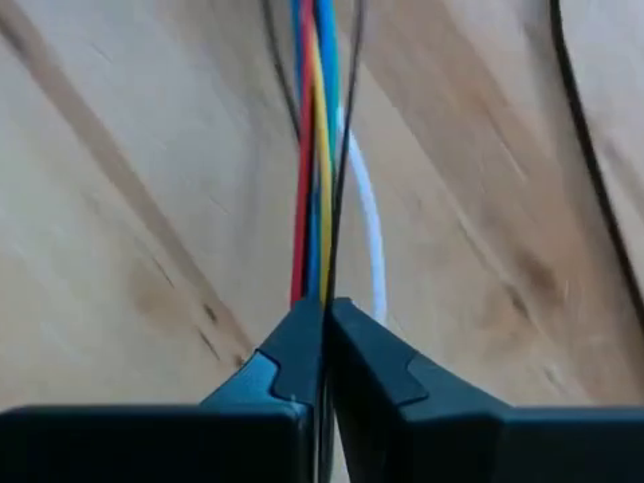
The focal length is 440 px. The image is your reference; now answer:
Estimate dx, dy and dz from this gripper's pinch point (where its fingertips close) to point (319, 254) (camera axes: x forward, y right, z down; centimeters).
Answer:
(0.2, -0.2, -1.6)

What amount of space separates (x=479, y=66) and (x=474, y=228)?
51mm

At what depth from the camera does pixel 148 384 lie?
0.151 metres

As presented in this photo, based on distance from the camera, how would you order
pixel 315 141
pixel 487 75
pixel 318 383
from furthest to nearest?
pixel 487 75 → pixel 315 141 → pixel 318 383

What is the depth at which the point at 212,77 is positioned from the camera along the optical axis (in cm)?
13.5

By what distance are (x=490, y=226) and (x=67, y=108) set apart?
0.469 feet

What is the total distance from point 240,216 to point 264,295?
0.092 ft

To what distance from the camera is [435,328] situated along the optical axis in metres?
0.152

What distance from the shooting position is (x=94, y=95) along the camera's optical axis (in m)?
0.134

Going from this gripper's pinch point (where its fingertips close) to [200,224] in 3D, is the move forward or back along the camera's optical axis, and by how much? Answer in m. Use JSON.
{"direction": "forward", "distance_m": 0.033}

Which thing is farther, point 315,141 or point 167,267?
point 167,267

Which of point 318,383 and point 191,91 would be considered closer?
point 318,383

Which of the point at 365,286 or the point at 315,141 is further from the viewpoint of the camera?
the point at 365,286

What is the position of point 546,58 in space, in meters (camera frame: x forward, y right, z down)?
(0.139, 0.068, -0.056)

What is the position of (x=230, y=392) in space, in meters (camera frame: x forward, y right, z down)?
(0.060, -0.013, 0.021)

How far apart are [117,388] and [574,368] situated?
0.161m

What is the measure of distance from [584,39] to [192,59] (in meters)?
0.120

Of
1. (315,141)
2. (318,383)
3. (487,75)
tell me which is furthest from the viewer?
(487,75)

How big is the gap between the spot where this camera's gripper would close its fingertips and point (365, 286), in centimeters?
4.1

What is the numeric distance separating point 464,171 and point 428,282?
0.125 feet

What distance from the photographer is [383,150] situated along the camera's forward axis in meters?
0.141

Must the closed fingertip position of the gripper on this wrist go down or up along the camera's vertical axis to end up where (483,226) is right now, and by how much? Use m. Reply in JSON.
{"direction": "up", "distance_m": 0.024}

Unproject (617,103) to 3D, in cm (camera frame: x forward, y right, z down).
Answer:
(14.2, 9.1, -4.3)

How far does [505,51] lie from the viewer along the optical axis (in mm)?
138

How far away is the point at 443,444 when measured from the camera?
4.7 cm

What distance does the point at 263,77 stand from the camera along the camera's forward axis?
13.6 cm

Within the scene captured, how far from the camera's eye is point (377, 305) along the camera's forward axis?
5.89 inches
